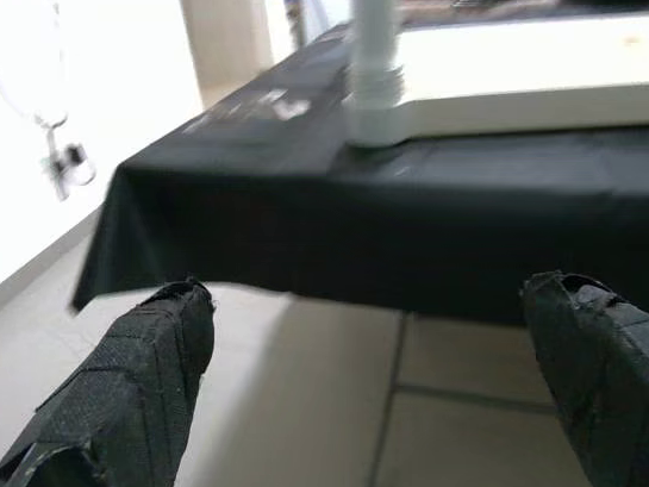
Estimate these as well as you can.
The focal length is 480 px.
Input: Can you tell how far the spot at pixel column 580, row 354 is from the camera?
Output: 0.080 meters
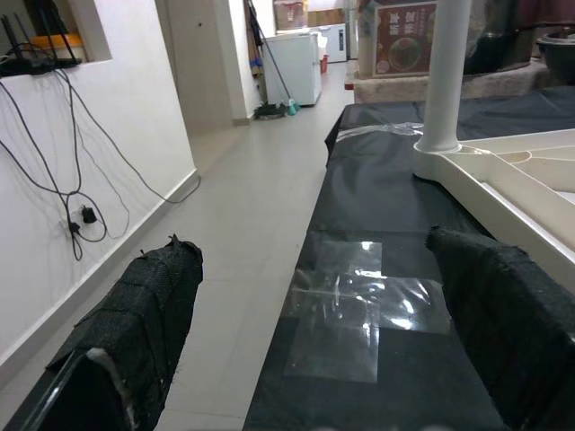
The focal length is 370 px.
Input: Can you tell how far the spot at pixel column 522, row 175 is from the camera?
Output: 0.353 meters
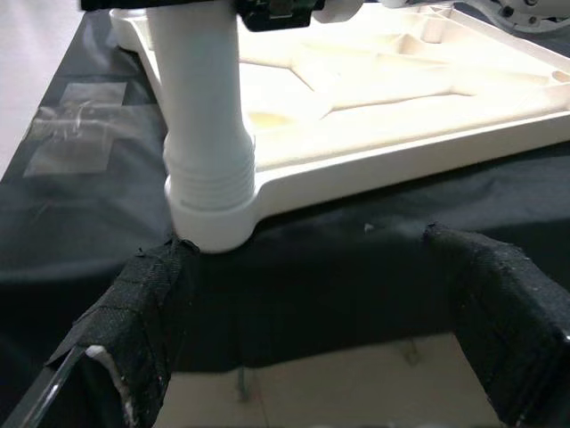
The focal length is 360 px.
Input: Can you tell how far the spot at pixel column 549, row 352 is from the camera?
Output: 0.061 meters
